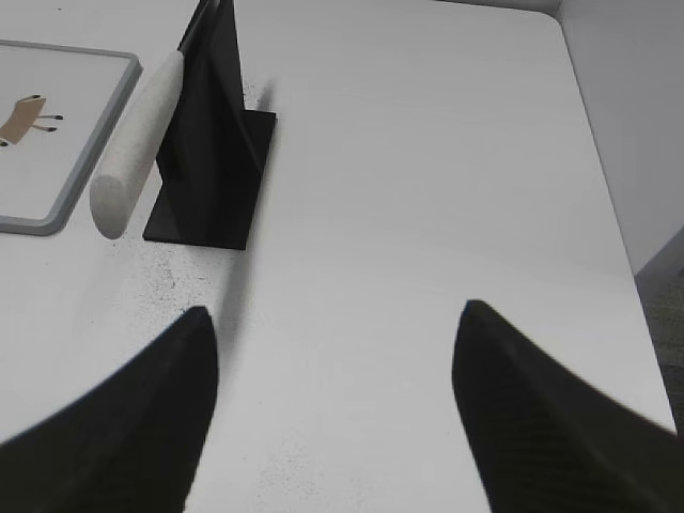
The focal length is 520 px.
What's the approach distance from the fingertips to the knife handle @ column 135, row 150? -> Close to 15.7 centimetres.
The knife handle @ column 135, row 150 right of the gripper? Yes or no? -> No
